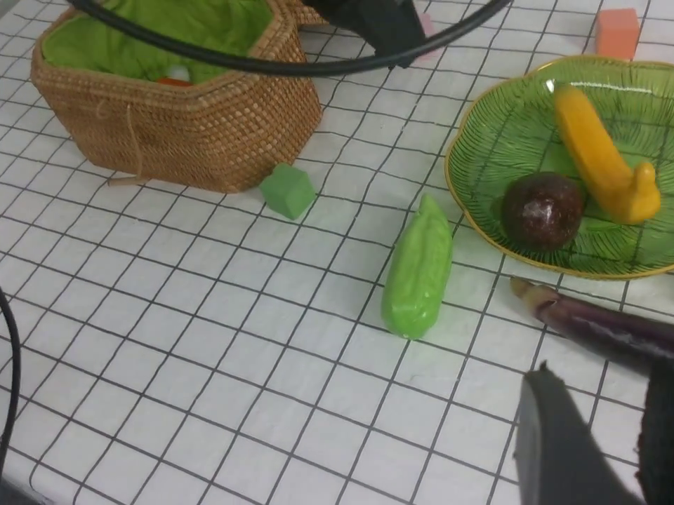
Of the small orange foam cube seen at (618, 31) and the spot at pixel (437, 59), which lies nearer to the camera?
The small orange foam cube seen at (618, 31)
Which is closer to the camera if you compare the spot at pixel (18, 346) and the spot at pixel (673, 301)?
The spot at pixel (673, 301)
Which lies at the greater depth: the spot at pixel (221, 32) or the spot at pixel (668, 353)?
The spot at pixel (221, 32)
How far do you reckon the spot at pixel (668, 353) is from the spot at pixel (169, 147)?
45.9 cm
